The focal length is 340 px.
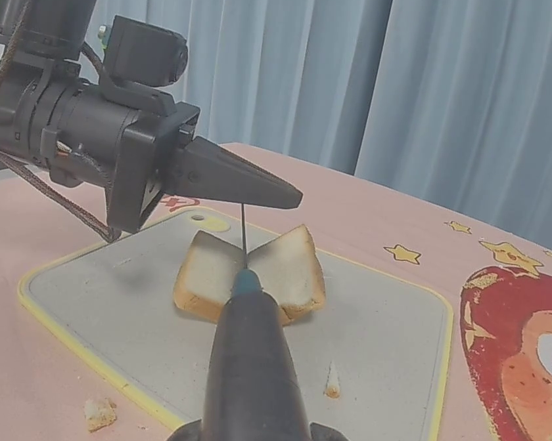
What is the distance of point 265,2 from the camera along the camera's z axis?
110.8 cm

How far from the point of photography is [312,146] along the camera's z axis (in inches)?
45.41

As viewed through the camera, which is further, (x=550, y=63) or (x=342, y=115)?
(x=342, y=115)

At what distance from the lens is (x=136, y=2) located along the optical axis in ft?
4.97

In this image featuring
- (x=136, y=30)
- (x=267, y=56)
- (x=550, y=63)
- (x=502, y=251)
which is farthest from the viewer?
(x=267, y=56)

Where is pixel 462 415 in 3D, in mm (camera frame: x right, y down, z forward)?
(99, 100, 150)

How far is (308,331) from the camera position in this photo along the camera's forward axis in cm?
19.5

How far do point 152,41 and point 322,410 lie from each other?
0.20 meters

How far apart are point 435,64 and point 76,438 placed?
1.06 m

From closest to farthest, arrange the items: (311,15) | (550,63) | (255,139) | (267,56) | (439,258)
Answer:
1. (439,258)
2. (550,63)
3. (311,15)
4. (267,56)
5. (255,139)

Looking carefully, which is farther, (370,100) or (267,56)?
(267,56)

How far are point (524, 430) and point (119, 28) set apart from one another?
296 millimetres

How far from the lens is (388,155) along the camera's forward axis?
3.243ft

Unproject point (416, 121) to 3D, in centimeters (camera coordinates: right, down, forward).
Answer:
(40.2, -29.0, 94.0)

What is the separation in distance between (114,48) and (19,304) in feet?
0.52

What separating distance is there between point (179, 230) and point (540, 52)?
949mm

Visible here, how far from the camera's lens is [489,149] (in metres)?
0.87

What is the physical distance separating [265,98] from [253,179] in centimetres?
112.7

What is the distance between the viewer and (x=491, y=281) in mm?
297

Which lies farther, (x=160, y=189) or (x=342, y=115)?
(x=342, y=115)

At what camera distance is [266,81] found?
121.0 cm

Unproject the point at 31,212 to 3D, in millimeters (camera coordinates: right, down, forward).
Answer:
(-239, -12, 291)

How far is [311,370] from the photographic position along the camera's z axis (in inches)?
6.58
